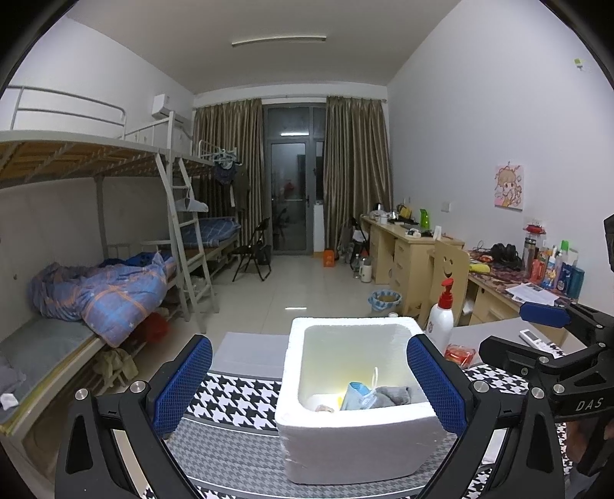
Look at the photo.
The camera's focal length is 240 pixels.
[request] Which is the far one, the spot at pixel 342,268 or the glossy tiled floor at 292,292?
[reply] The spot at pixel 342,268
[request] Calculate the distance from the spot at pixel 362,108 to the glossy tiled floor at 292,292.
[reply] About 3.21 m
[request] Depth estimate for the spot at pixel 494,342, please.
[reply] About 0.11 m
